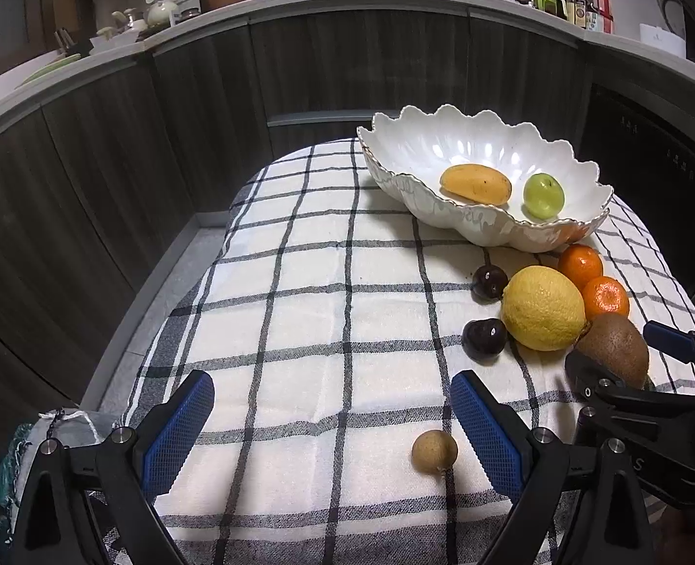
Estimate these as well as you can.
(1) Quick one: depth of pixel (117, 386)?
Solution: ~646mm.
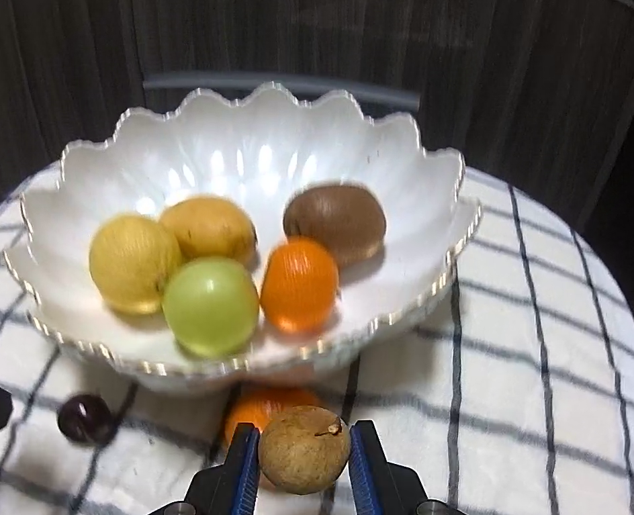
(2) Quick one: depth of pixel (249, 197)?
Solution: ~330mm.
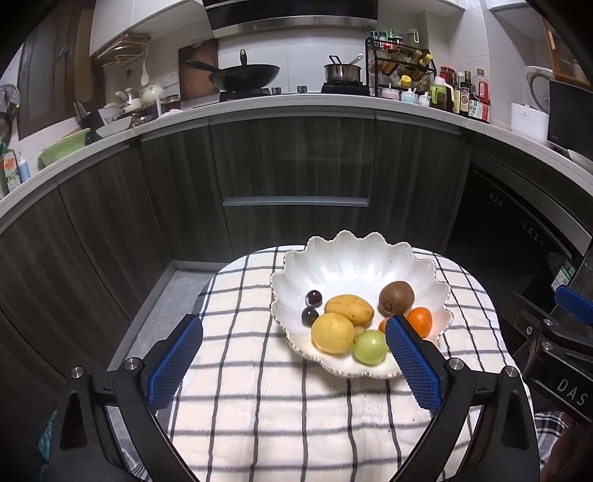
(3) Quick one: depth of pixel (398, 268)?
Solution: ~402mm.
